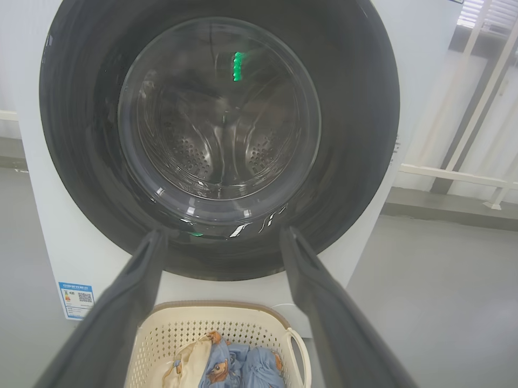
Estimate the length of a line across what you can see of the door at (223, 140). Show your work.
Physical size ≈ 48.7 cm
Endpoints: (46, 140), (395, 140)
Size in the image = 395 − 46 = 349 px
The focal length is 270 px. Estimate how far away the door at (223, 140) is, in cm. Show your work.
Distance from the camera = focal length × physical size ÷ size in the image = 270 × 48.7 ÷ 349 = 37.7 cm
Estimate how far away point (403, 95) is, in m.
0.380
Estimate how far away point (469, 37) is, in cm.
117.3
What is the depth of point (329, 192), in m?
0.407
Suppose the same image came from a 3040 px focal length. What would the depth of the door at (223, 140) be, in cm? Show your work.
Distance from the camera = focal length × physical size ÷ size in the image = 3040 × 48.7 ÷ 349 = 424.2 cm
